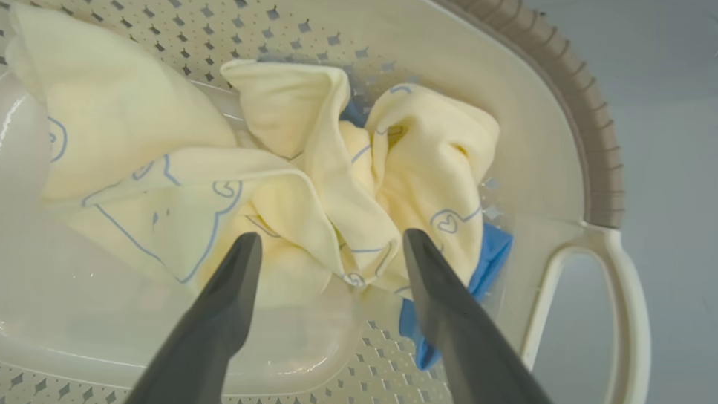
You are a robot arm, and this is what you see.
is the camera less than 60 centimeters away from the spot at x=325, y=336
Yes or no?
Yes.
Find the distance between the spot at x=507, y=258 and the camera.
16.4 centimeters.
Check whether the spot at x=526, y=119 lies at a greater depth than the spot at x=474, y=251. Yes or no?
No.
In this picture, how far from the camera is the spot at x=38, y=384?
18.7 centimeters.
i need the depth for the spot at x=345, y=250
16.6 centimeters.
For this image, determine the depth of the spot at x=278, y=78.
15.6 centimeters.
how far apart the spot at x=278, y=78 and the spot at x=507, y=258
12.7 centimeters.
